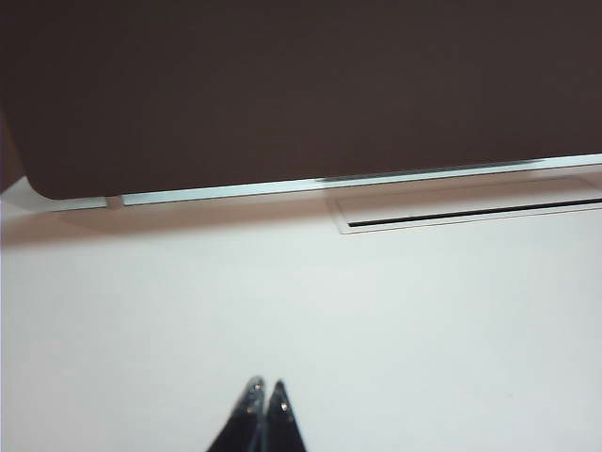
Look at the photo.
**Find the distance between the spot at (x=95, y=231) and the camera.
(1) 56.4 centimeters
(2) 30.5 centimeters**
(1)

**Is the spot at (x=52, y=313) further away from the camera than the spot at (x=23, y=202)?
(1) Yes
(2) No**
(2)

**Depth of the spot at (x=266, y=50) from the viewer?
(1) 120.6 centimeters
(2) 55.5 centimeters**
(2)

